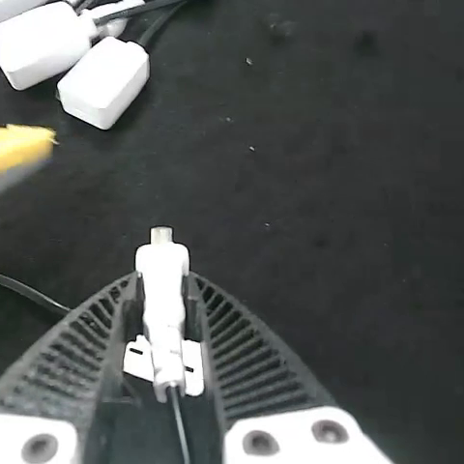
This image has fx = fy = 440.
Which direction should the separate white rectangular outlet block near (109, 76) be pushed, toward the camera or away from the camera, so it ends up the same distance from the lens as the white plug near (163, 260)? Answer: toward the camera
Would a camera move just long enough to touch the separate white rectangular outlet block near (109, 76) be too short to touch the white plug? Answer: no
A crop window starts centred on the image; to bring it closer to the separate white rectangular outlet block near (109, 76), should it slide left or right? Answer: left
